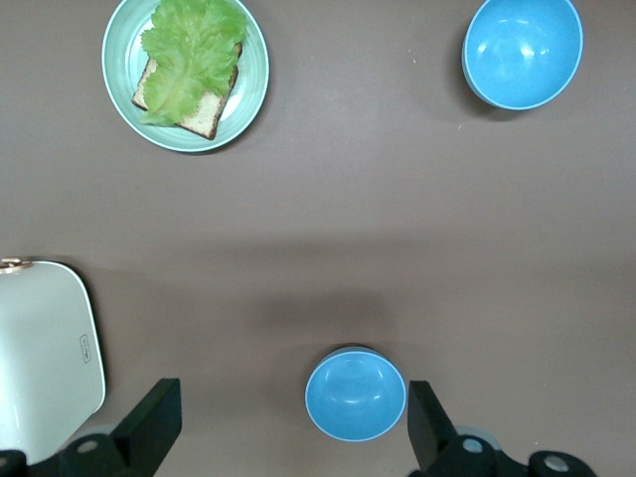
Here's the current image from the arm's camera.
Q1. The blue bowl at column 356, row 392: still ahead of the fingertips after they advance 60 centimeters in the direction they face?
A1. no

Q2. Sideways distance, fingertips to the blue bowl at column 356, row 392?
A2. right by 6 centimeters

